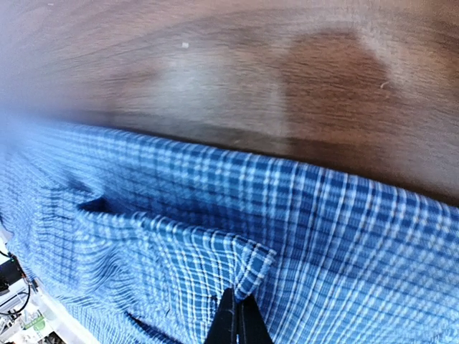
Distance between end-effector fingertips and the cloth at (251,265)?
1.7 centimetres
